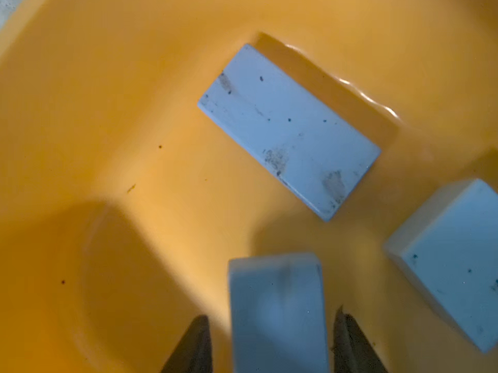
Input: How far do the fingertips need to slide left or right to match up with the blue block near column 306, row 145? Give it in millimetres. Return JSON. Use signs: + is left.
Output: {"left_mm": -13}
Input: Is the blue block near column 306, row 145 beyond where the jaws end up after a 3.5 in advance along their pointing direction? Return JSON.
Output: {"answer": false}
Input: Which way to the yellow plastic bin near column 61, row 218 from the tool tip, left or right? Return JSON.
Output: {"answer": "left"}
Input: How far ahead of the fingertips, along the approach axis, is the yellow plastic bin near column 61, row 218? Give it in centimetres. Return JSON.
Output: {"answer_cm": 4.2}
